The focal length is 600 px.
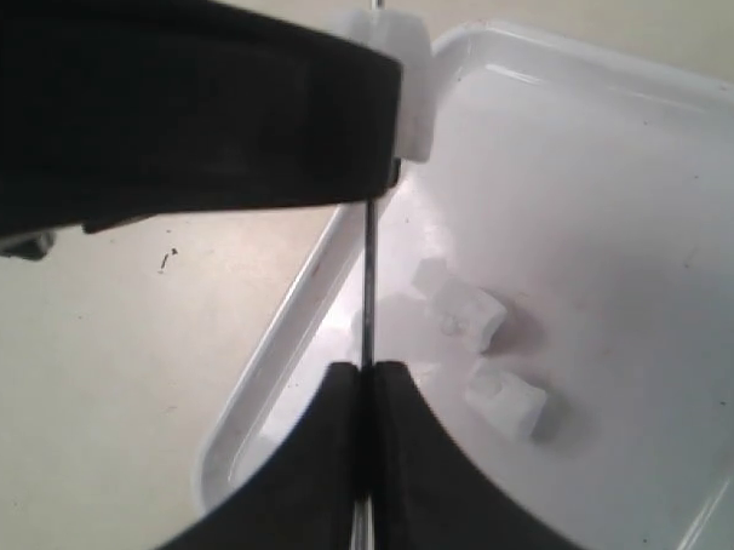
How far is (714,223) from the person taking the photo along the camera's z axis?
20.7 centimetres

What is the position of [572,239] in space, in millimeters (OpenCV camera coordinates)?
(79, -14, 230)

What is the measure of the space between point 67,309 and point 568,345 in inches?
11.99

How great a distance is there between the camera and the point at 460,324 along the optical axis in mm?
245

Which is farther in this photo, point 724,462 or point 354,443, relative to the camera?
point 724,462

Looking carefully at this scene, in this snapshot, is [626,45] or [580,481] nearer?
[580,481]

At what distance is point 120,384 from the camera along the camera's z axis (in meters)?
0.341

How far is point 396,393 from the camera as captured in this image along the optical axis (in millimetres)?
102

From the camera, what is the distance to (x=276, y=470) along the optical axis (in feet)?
0.259

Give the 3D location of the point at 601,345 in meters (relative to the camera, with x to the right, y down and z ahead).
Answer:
(0.085, 0.025, 0.218)

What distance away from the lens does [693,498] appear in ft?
0.644

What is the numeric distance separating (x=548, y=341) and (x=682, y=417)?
5.0cm

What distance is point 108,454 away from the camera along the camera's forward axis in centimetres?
33.4

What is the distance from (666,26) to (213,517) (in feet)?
0.794

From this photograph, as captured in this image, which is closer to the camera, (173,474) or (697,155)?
(697,155)

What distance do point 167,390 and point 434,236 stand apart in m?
0.168

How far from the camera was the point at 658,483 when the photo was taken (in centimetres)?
20.2
